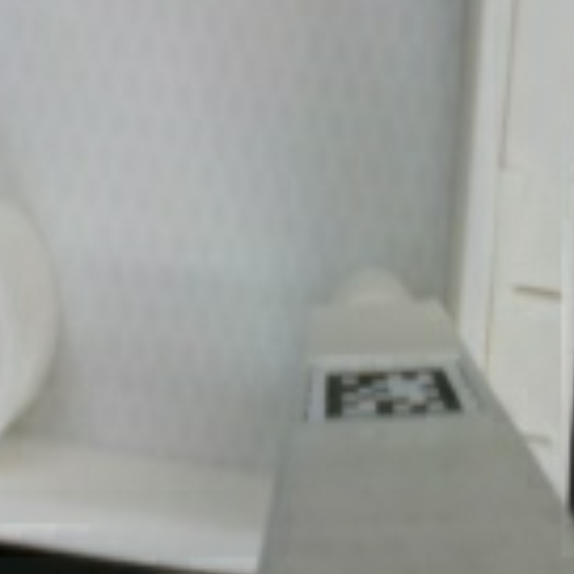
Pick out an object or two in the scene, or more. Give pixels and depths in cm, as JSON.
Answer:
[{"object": "leg", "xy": [436, 555], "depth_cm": 7.5}]

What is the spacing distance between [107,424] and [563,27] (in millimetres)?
134

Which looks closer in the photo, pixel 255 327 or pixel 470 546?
pixel 470 546

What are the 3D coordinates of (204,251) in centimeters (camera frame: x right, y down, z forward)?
(-2.2, -0.6, 18.6)

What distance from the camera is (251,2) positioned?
178 mm

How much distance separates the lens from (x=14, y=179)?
0.19m

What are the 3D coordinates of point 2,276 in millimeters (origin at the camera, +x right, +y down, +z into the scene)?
(-67, -1, 168)

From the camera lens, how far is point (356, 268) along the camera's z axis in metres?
0.18

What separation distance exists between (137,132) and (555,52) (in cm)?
10.8

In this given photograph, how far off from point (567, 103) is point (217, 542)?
101 millimetres

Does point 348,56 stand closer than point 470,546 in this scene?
No

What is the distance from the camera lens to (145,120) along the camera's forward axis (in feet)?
0.60

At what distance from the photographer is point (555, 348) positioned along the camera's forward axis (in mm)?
152

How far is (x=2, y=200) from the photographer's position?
190 mm

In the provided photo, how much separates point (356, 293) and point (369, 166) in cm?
2.0

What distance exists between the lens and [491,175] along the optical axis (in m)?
0.15

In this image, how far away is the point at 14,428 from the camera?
0.20 m
